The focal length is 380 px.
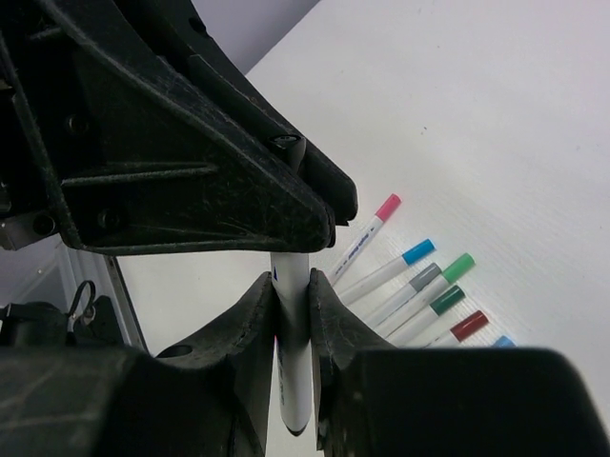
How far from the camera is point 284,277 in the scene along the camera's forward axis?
0.395 feet

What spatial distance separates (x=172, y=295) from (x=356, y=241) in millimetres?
258

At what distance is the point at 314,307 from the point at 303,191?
3.2cm

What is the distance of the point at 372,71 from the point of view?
0.481 m

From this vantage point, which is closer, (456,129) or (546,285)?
(546,285)

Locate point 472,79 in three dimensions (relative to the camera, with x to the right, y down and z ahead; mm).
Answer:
(181, -166, 409)

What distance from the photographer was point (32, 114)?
9.8 cm

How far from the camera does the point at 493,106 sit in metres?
0.385

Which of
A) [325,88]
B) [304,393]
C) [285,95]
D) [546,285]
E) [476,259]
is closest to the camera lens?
[304,393]

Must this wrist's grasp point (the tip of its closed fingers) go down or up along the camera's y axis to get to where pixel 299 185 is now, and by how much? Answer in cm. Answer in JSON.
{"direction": "up", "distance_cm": 3.1}

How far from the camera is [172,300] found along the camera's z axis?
0.486 metres

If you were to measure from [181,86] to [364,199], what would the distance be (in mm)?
328

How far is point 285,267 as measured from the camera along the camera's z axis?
11.9 centimetres

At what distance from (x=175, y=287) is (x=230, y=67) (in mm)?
422

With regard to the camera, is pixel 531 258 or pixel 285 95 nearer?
pixel 531 258

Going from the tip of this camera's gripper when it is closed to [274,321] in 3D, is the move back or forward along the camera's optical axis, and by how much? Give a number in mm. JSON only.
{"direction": "back", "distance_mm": 27}

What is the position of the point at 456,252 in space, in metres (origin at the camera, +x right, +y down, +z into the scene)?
(0.137, 0.020, 0.345)

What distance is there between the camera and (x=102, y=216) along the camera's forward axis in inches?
4.53

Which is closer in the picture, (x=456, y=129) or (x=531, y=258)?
(x=531, y=258)

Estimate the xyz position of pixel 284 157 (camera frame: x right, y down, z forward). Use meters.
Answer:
(-0.006, -0.020, 0.105)

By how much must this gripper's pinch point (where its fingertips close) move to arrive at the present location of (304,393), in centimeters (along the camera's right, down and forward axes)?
(0.4, 4.7, 0.3)

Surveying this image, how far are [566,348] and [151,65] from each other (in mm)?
326

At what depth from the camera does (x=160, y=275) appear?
0.515m

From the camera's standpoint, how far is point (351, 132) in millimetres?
458

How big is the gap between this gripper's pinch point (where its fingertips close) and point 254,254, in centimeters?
30.9

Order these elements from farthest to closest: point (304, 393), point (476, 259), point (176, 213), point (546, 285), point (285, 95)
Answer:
point (285, 95)
point (476, 259)
point (546, 285)
point (304, 393)
point (176, 213)

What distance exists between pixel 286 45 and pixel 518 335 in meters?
0.517
